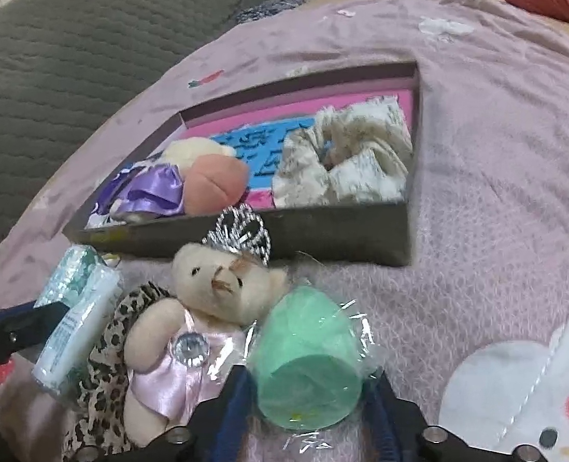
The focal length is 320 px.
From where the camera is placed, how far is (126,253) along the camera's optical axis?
22.2 cm

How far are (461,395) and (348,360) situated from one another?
46mm

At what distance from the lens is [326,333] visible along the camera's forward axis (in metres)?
0.105

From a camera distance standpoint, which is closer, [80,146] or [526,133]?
[526,133]

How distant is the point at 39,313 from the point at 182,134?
31.4cm

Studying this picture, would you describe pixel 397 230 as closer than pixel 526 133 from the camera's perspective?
Yes

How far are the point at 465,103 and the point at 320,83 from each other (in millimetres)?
149

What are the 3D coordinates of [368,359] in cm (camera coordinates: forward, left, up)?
(10.9, -3.1, -4.7)

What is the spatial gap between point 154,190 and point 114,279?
6.4 centimetres

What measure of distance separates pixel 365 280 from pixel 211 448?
9.5 centimetres

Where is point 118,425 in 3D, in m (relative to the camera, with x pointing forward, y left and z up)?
(0.104, 0.074, -0.078)

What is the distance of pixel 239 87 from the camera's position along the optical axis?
0.437 m

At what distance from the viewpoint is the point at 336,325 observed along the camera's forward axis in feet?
0.361

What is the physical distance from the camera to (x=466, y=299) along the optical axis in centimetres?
11.3

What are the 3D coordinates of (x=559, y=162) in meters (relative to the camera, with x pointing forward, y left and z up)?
(0.148, -0.174, 0.056)

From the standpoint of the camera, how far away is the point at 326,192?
146 mm

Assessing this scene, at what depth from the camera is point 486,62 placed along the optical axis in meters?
0.271

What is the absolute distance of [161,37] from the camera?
87.5 cm

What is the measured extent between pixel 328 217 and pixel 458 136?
5.24 inches

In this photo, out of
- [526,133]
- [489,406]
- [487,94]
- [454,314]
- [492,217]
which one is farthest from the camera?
[487,94]

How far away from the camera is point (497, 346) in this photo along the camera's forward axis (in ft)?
0.313

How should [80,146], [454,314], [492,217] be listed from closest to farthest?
1. [454,314]
2. [492,217]
3. [80,146]
